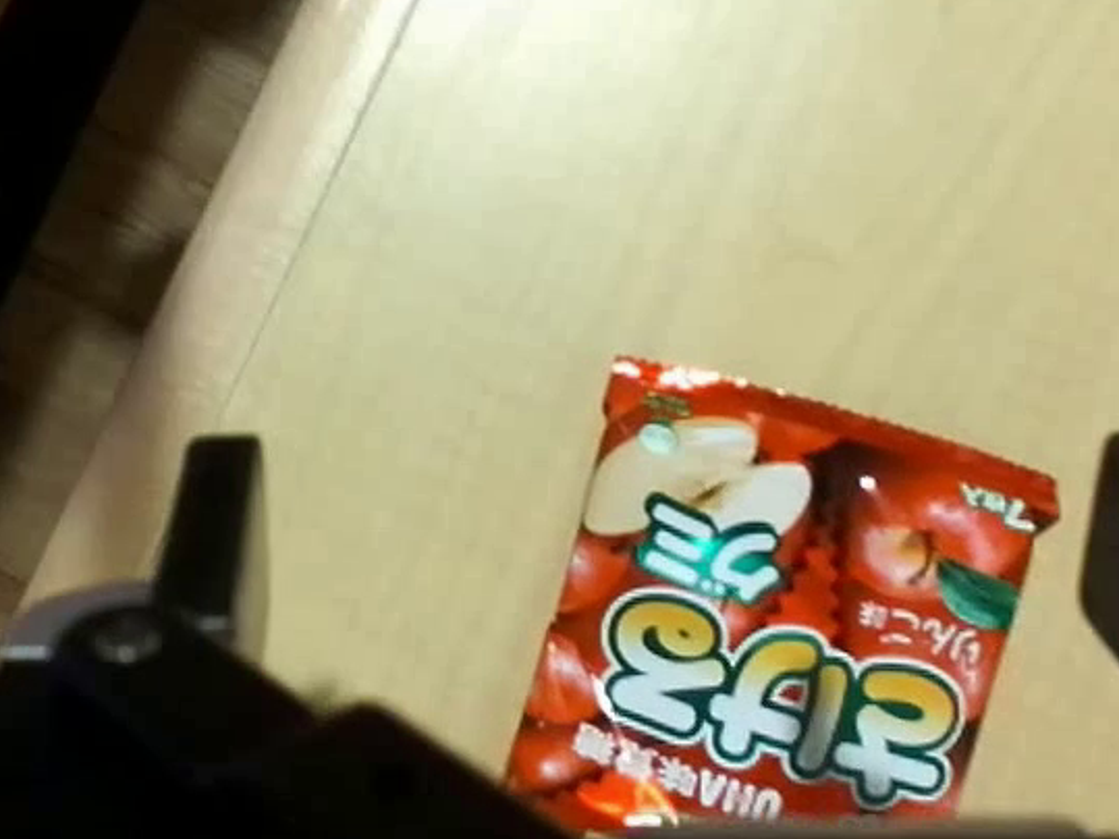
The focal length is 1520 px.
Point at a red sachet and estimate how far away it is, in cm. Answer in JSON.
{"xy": [783, 607], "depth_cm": 32.0}
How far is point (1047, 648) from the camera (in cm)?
33.8
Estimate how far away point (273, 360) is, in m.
0.342
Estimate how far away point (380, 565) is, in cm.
34.2
